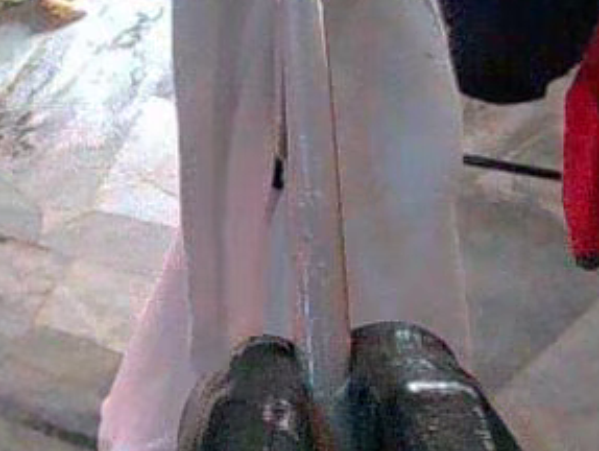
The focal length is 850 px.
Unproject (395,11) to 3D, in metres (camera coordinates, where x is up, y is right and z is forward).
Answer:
(0.038, 0.017, 0.154)

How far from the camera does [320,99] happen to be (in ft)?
0.371

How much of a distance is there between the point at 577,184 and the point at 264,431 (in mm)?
864

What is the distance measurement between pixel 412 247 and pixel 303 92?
0.160ft

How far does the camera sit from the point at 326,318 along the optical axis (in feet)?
0.294

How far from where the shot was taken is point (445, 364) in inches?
3.11

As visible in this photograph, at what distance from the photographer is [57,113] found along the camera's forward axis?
1549 millimetres

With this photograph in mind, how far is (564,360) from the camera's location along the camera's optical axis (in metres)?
1.018

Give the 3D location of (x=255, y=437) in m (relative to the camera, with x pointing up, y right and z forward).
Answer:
(-0.017, -0.004, 0.066)

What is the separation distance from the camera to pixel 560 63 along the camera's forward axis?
35.14 inches

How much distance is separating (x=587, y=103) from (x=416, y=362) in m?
0.829

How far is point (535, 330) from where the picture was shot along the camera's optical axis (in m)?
1.060

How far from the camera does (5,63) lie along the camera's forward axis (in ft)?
5.599

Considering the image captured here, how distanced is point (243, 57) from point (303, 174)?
0.203 feet

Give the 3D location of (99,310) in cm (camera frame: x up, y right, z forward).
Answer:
(-11.6, -27.3, 113.0)

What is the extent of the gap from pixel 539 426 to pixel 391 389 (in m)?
0.944

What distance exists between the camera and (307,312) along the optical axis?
0.297 ft
